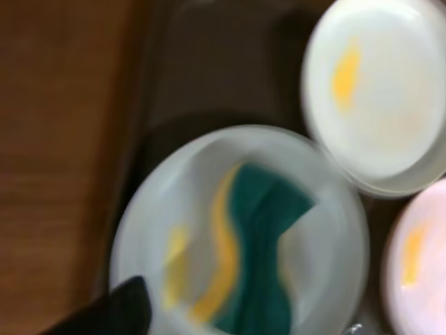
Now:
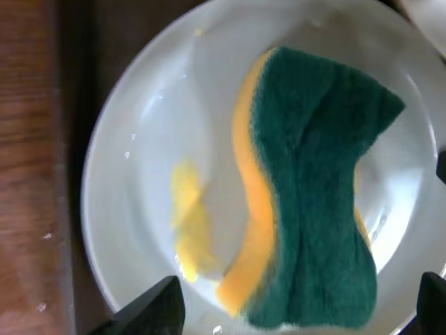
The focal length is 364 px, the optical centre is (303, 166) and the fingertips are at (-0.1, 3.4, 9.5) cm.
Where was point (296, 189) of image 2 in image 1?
[247, 246]
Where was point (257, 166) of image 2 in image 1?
[227, 229]
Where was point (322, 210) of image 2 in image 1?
[261, 261]
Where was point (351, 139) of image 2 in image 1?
[279, 219]
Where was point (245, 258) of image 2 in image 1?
[211, 290]
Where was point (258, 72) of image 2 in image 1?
[231, 175]
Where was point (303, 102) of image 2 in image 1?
[254, 195]
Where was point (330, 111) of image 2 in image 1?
[272, 200]
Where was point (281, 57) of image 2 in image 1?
[244, 168]
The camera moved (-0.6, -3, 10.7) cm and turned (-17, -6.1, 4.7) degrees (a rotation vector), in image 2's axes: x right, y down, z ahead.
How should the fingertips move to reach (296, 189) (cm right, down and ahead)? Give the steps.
Same point in image 1: (247, 246)
Lens distortion: small
With the camera's turn undone = (247, 246) rotated by (17, 6.1, -4.7) degrees = (289, 139)
Shift in y = 139 − 189 = -50 px
Pixels from centre = 139 − 166 = -27 px
Depth = (focal length × move down − pixels from centre × move ahead) / shift = (364 × (-3) − (-27) × 10.7) / (-50) = (-1092 − (-288.9)) / (-50) = -803.1 / (-50) = 16.1 cm
Right of the camera = (x − centre x) × depth / focal length = (296 − 303) × 16.1 / 364 = -0.3 cm
Down from the camera = (y − centre y) × depth / focal length = (189 − 166) × 16.1 / 364 = 1.0 cm
From the fingertips = (right, down, depth) − fingertips = (-0.3, 1.0, 16.1) − (-0.1, 3.4, 9.5) = (-0.2, -2.4, 6.6) cm
If I closed now, would that point be between the fingertips? no
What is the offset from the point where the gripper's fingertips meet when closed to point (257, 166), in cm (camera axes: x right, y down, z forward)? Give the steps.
Same point in image 1: (227, 229)
Lens distortion: small
With the camera's turn undone = (227, 229) rotated by (17, 6.1, -4.7) degrees = (268, 124)
Shift in y = 124 − 166 = -42 px
Pixels from centre = 124 − 166 = -42 px
Depth = (focal length × move down − pixels from centre × move ahead) / shift = (364 × (-3) − (-42) × 10.7) / (-42) = (-1092 − (-449.4)) / (-42) = -642.6 / (-42) = 15.3 cm
Right of the camera = (x − centre x) × depth / focal length = (257 − 303) × 15.3 / 364 = -1.9 cm
Down from the camera = (y − centre y) × depth / focal length = (166 − 166) × 15.3 / 364 = 0.0 cm
From the fingertips = (right, down, depth) − fingertips = (-1.9, 0.0, 15.3) − (-0.1, 3.4, 9.5) = (-1.8, -3.4, 5.8) cm
If I closed now, would that point be between the fingertips? no
